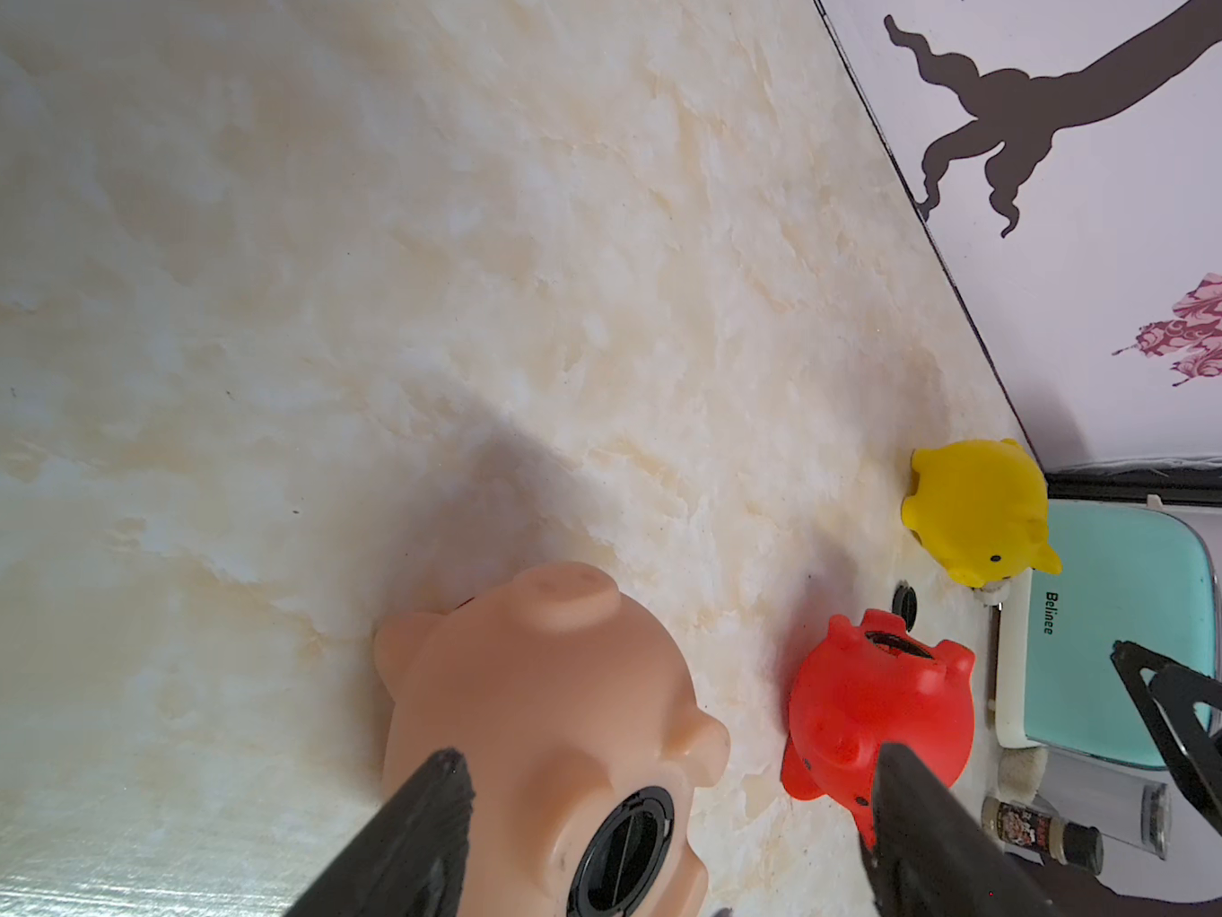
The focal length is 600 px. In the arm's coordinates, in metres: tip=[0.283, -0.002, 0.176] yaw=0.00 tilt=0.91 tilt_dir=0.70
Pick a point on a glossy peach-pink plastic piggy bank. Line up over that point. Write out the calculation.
Glossy peach-pink plastic piggy bank: pixel (541, 679)
Spot straight below the gripper: (335, 622)
Gap right in the picture ≈ 0.029 m
Gap up in the picture ≈ -0.007 m
Picture right, in the arm's axes = (cos(yaw), sin(yaw)) = (cos(0.00), sin(0.00)) = (1.000, 0.000)
Picture up, in the arm's axes = (-sin(yaw), cos(yaw)) = (0.000, 1.000)
Move = gap right × picture right + gap up × picture up = 0.029 × (1.000, 0.000) + (-0.007) × (0.000, 1.000) = (0.029, -0.007) m
New position = tip + move = (0.283, -0.002) + (0.029, -0.007) = (0.312, -0.009) m
Length of the move = √(0.029² + (-0.007)²) = 0.030 m
Already lined up (within 0.02 m)? 0.030 ≥ 0.02, so no
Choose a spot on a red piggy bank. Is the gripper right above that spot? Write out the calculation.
Red piggy bank: pixel (882, 686)
Spot straight below the gripper: (335, 622)
Gap right in the picture ≈ 0.282 m
Gap up in the picture ≈ -0.068 m
Picture right, in the arm's axes = (cos(yaw), sin(yaw)) = (cos(0.00), sin(0.00)) = (1.000, 0.000)
Picture up, in the arm's axes = (-sin(yaw), cos(yaw)) = (0.000, 1.000)
Move = gap right × picture right + gap up × picture up = 0.282 × (1.000, 0.000) + (-0.068) × (0.000, 1.000) = (0.282, -0.068) m
New position = tip + move = (0.283, -0.002) + (0.282, -0.068) = (0.565, -0.070) m
Length of the move = √(0.282² + (-0.068)²) = 0.290 m
Lined up (within 0.02 m)? 0.290 ≥ 0.02, so no
